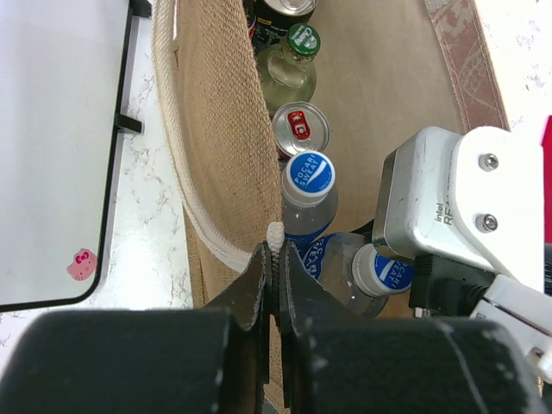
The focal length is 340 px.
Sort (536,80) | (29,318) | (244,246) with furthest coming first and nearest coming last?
(536,80) → (29,318) → (244,246)

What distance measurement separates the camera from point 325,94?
0.327 m

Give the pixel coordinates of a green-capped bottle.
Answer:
(302, 38)

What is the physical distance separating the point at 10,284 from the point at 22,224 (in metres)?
0.046

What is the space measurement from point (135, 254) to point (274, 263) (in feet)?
0.909

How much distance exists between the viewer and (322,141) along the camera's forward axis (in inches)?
11.20

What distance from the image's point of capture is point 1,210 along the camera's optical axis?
0.829 ft

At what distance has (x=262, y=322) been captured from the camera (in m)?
0.067

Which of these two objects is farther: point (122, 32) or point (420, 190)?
point (122, 32)

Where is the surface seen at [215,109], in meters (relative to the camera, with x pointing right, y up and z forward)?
(-0.033, 0.049, 0.167)

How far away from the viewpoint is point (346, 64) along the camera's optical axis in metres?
0.300

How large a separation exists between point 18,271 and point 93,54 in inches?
8.21

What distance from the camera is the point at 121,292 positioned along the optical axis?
344mm

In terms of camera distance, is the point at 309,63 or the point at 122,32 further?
the point at 122,32

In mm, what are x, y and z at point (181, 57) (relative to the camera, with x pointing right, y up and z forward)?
(-57, 86, 191)

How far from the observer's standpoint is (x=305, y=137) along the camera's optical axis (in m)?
0.280

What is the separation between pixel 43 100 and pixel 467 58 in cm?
32.3

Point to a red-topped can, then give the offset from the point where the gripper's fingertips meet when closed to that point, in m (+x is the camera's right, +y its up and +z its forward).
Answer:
(299, 127), offset (0.017, 0.086, 0.130)

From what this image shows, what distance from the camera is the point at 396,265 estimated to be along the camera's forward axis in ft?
0.594
